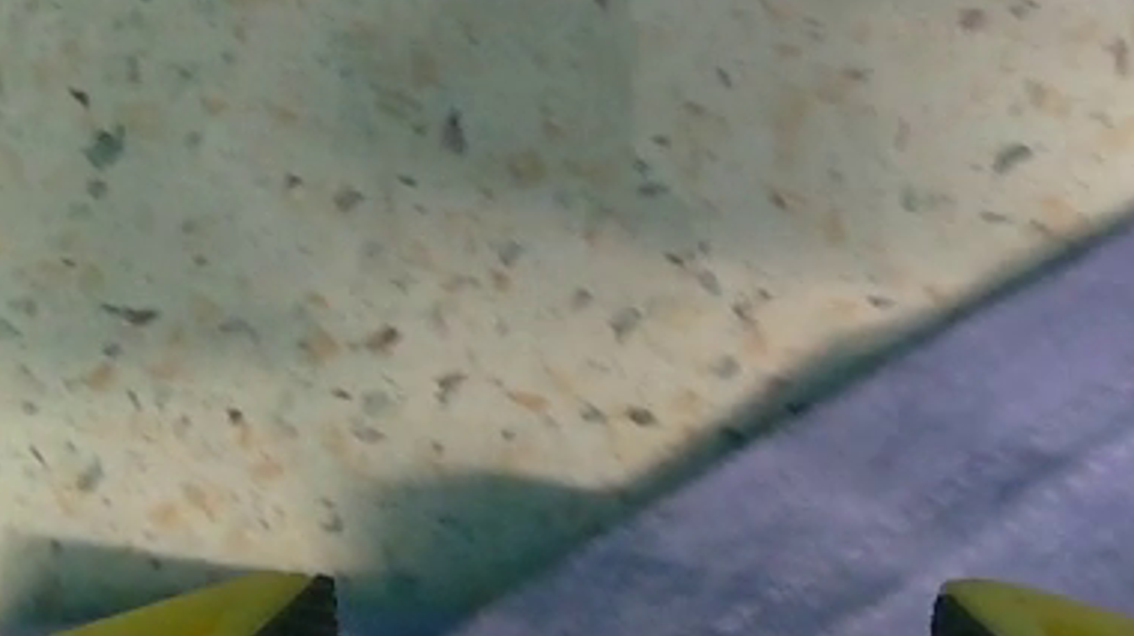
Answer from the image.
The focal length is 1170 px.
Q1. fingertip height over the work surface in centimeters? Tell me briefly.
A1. I'd estimate 2.9 cm.

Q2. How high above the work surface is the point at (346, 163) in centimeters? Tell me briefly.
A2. Its height is 0.0 cm.

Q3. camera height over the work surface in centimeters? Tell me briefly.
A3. The camera is at 11.8 cm.

